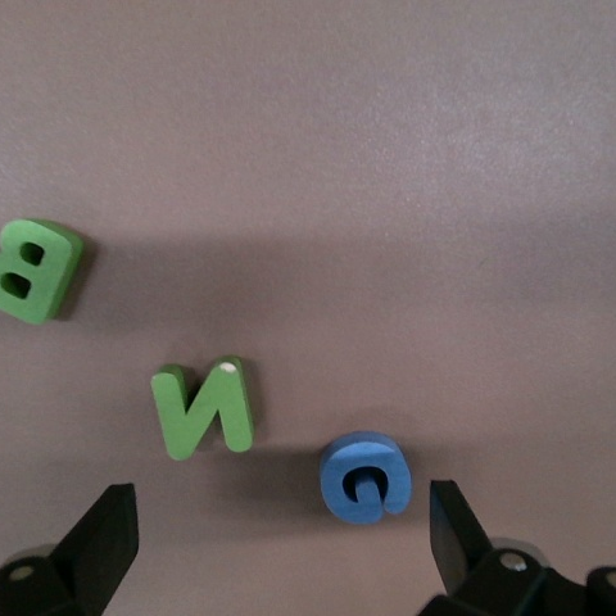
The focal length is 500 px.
**Question:** how far r the fingers from the green letter at x=23, y=279
Report lengths in cm. Use a full sentence.
**Answer:** The gap from the gripper tips to the green letter at x=23, y=279 is around 11.0 centimeters.

